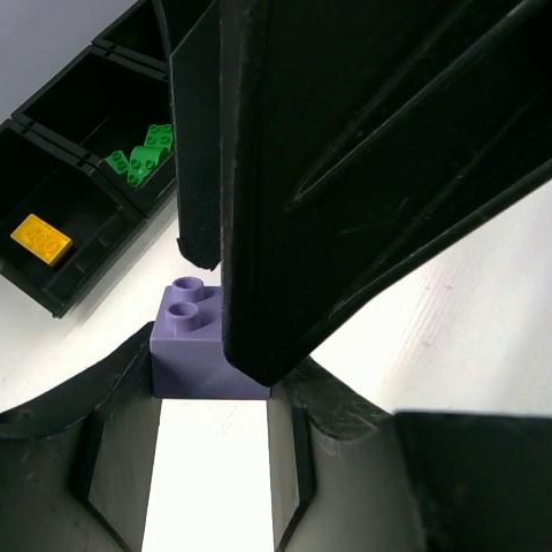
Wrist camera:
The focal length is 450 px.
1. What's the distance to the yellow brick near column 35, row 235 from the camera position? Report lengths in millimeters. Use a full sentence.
Looking through the camera, the yellow brick near column 35, row 235 is about 440 mm away.
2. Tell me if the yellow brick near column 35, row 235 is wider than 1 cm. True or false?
true
